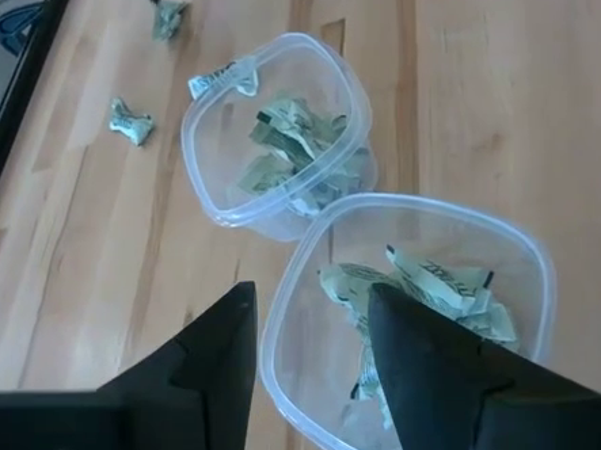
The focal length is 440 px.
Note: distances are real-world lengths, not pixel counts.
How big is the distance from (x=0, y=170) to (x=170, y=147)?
0.229 meters

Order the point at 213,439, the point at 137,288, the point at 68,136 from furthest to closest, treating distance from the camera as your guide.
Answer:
1. the point at 68,136
2. the point at 137,288
3. the point at 213,439

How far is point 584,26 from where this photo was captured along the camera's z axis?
209 millimetres

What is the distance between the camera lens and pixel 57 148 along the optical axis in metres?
0.382

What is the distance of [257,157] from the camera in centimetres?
24.6

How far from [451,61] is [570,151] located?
78 mm

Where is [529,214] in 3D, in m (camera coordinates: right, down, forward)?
(0.095, -0.004, 0.187)

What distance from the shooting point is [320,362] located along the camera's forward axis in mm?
201

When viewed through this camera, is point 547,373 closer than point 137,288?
Yes

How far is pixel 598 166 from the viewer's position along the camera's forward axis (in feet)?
0.600

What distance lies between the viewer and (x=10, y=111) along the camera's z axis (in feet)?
1.426

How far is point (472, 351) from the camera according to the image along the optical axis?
72 mm

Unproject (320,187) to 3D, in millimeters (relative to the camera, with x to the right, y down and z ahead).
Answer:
(8, -16, 189)

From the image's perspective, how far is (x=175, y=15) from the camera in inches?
14.34

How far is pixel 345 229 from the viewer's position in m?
0.222

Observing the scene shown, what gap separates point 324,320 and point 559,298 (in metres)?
0.096

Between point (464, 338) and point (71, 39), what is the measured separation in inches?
20.37

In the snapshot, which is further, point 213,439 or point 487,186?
point 487,186

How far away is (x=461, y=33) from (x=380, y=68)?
4.5cm

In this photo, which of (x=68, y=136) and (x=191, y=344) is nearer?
(x=191, y=344)

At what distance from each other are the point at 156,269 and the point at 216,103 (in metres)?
0.123

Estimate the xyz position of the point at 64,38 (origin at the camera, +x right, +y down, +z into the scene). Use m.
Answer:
(-0.260, -0.205, 0.464)

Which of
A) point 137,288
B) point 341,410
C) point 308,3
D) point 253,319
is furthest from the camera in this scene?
point 308,3
